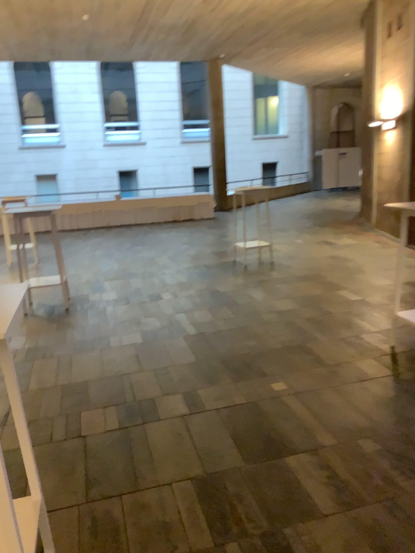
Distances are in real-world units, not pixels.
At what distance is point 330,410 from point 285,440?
0.44 meters

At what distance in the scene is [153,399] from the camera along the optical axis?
10.3ft

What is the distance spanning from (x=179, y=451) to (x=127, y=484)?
35 centimetres

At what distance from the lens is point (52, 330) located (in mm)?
4480

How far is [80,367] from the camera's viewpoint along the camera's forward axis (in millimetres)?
3676

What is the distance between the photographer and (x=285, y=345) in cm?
390

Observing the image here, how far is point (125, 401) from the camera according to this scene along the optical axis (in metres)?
3.12

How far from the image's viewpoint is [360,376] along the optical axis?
329 centimetres

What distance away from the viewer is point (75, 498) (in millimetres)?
2217

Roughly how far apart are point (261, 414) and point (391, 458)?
787 millimetres

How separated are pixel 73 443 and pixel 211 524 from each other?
102cm

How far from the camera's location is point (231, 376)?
3.42 m

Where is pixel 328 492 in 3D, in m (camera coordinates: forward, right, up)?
(2.18, 0.58, -1.06)

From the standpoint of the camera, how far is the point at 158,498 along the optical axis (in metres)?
2.20

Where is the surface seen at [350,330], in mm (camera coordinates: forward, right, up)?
(4125, 1293, -542)

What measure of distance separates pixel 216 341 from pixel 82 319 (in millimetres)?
1539

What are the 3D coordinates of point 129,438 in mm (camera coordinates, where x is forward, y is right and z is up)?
(2686, -451, -987)
